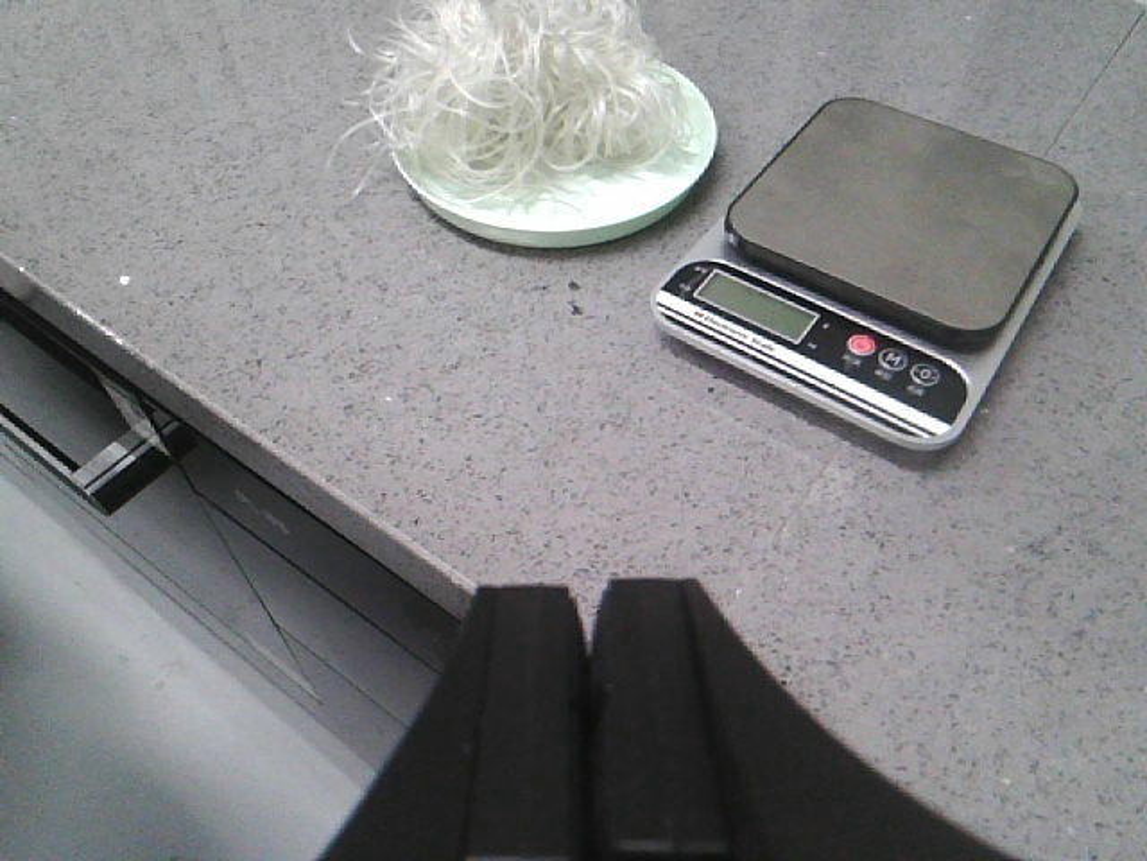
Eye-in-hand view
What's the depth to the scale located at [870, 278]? Roughly 39.9 cm.
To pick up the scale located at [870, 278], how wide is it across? I'd estimate 14.0 cm.
